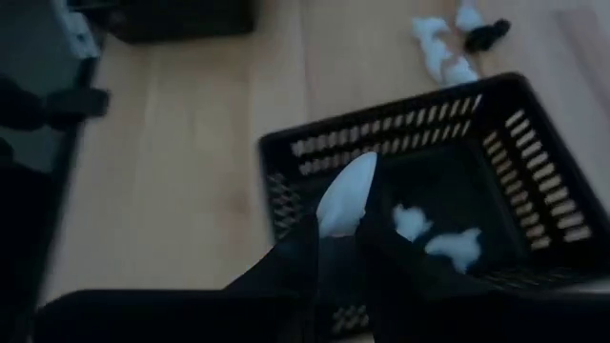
By my estimate, pixel x=370, y=229 is 9.2 cm from the camera.
Between pixel x=233, y=34 and pixel x=416, y=279, the one closer to the camera is pixel x=416, y=279.
Pixel x=196, y=89 lies at a distance from pixel x=36, y=272 of about 18.7 cm.
The 3D distance between pixel x=261, y=270 and pixel x=416, y=279 comes to 3.2 cm.
A straight line from pixel x=233, y=34 to pixel x=370, y=229 would be 26.4 cm long.
Relative to pixel x=261, y=270, pixel x=36, y=272 is further back by 16.1 cm.
Pixel x=243, y=104 appears at a camera distance of 26.3 cm.
Relative to the camera, pixel x=196, y=89 sits at a depth of 27.4 cm.
